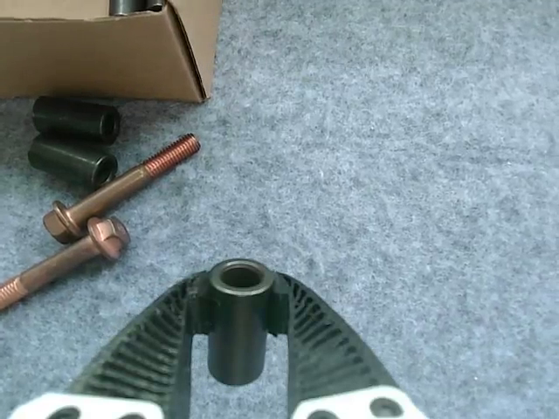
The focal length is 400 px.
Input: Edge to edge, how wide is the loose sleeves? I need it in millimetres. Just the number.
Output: 16
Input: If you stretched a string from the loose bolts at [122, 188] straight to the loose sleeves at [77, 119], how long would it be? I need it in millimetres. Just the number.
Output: 39
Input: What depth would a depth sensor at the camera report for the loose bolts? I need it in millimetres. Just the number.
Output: 176
